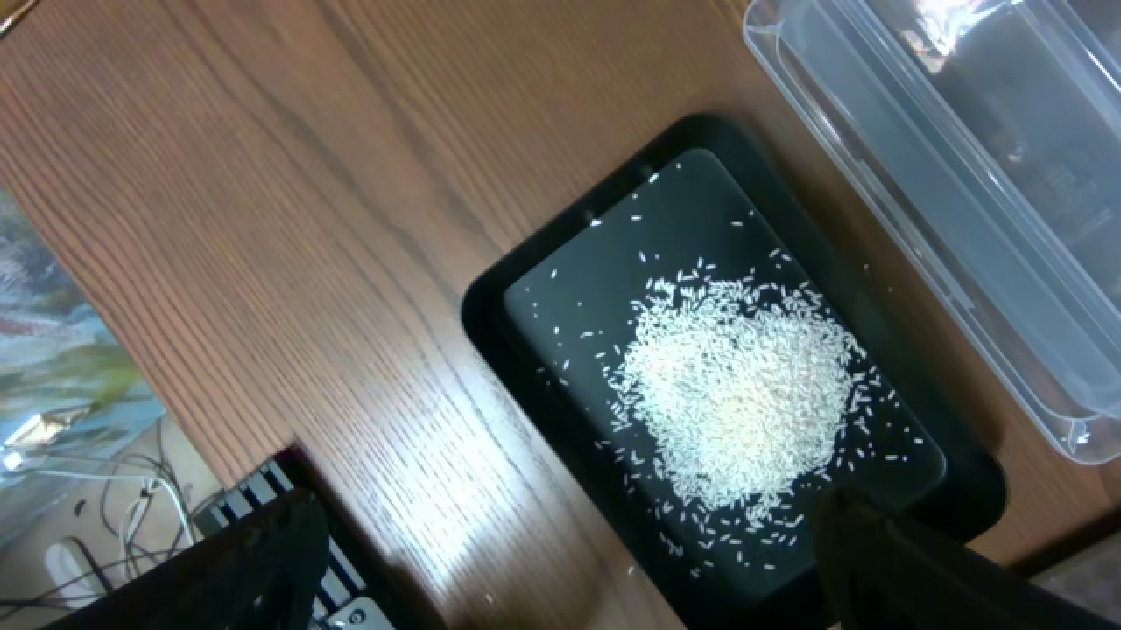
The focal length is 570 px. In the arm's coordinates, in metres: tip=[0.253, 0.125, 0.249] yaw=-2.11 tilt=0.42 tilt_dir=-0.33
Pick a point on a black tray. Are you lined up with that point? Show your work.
Black tray: at (697, 186)
Spot straight below the gripper: (602, 353)
Gap right in the picture ≈ 0.057 m
Gap up in the picture ≈ 0.102 m
Picture right, in the arm's axes = (cos(yaw), sin(yaw)) = (cos(-2.11), sin(-2.11)) = (-0.513, -0.858)
Picture up, in the arm's axes = (-sin(yaw), cos(yaw)) = (0.858, -0.513)
Move = gap right * picture right + gap up * picture up = 0.057 * (-0.513, -0.858) + 0.102 * (0.858, -0.513) = (0.058, -0.101) m
New position = tip + move = (0.253, 0.125) + (0.058, -0.101) = (0.311, 0.024) m
Length of the move = sqrt(0.058^2 + (-0.101)^2) = 0.116 m
Lined up (within 0.02 m)? 0.116 >= 0.02, so no
